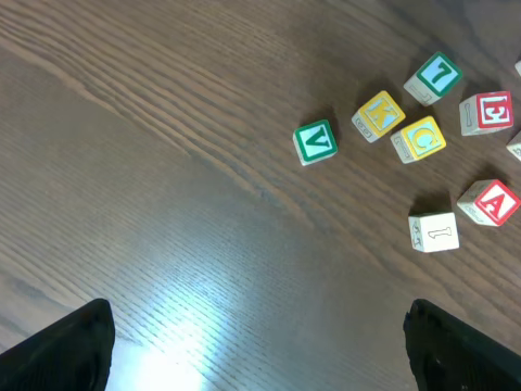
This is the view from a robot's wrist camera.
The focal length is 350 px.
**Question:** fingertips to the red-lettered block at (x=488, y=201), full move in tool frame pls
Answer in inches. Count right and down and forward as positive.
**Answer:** [+7.7, +2.4, +7.5]

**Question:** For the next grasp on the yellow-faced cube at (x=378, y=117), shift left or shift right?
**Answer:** right

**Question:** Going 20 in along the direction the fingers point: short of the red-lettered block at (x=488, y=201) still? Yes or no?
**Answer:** No

